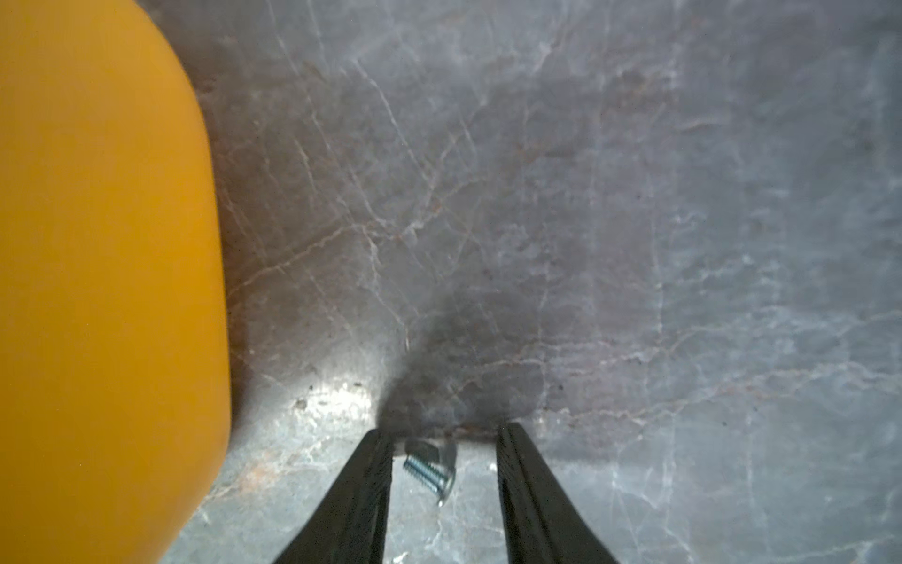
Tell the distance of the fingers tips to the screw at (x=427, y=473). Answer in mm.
9

